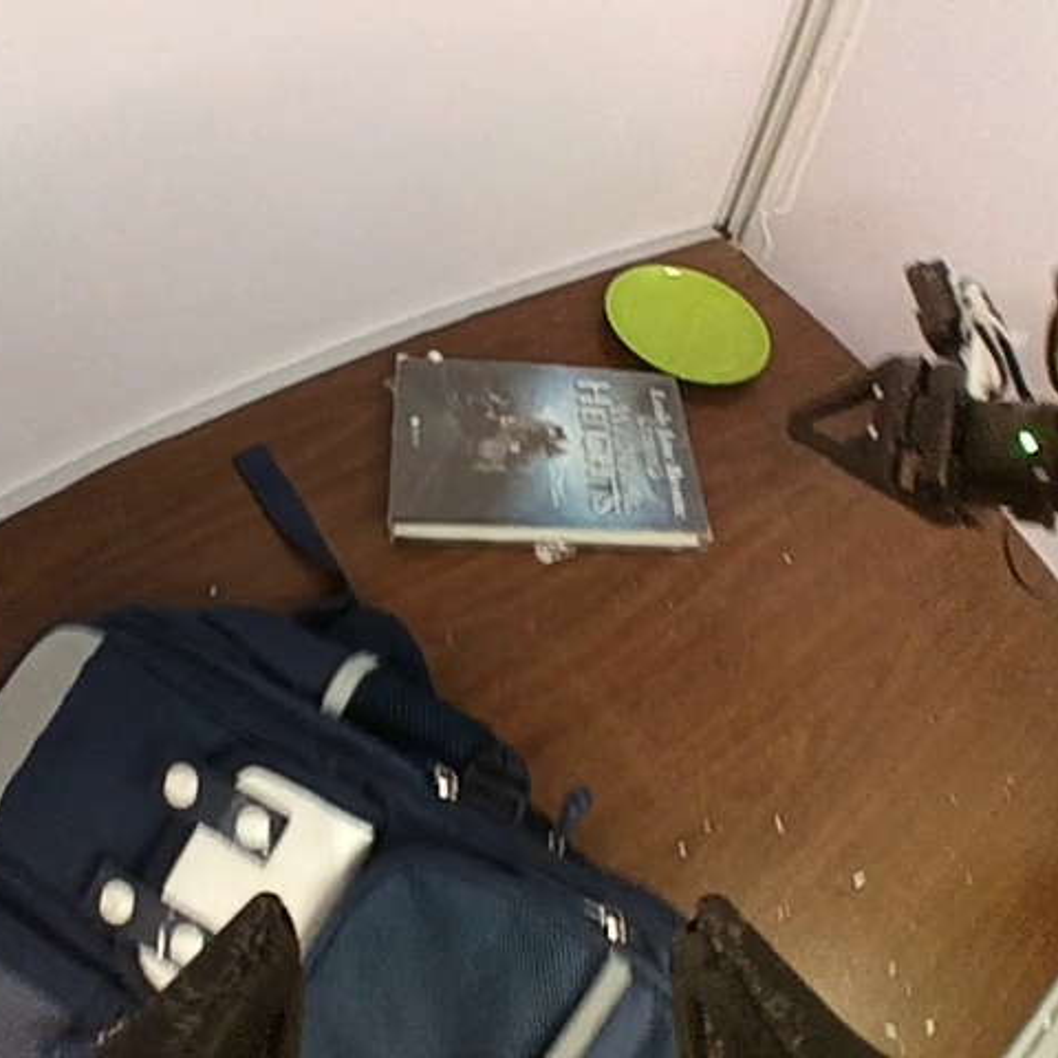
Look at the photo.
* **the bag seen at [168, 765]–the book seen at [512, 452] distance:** 12.1 in
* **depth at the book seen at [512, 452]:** 19.7 in
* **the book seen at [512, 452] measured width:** 8.3 in
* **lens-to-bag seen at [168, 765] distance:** 11.4 in
